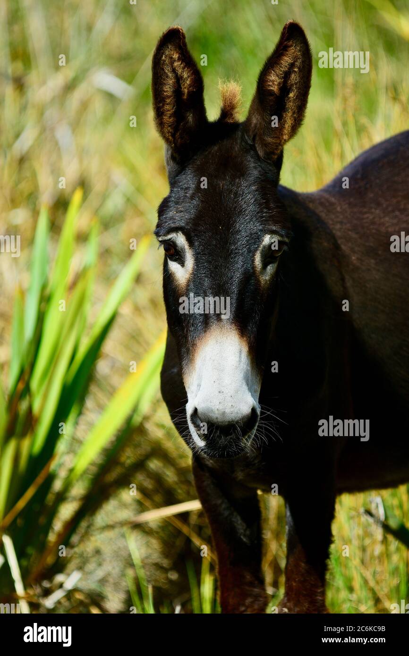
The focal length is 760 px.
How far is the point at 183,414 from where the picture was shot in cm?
306

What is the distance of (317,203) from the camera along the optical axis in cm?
356

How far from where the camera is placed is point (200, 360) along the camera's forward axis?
2.44 metres

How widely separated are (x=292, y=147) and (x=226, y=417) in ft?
12.9

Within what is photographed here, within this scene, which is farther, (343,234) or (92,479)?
(92,479)

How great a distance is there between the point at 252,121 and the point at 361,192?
103 centimetres

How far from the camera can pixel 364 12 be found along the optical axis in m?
6.84

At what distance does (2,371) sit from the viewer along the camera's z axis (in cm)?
589

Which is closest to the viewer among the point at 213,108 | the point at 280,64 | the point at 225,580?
the point at 280,64

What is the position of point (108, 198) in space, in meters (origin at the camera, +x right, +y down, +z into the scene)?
(-0.95, -1.28, 7.54)

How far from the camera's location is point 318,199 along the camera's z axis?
11.8ft

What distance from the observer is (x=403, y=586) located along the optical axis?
3918mm

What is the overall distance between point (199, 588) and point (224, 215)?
10.4 ft

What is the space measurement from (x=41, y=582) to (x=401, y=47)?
530 centimetres

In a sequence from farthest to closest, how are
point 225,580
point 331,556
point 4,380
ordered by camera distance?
point 4,380 → point 331,556 → point 225,580

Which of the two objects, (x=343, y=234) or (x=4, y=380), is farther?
(x=4, y=380)

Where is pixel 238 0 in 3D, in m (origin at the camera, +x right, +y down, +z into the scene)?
(0.35, -3.38, 7.85)

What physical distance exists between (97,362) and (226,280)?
11.5 feet

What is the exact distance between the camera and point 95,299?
6.30 metres

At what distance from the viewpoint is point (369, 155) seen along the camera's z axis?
12.9 feet

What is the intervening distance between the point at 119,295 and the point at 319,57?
10.4 ft

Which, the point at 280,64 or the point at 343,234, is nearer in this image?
the point at 280,64

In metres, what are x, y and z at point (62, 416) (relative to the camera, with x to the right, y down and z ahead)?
(-0.80, 0.50, 4.30)
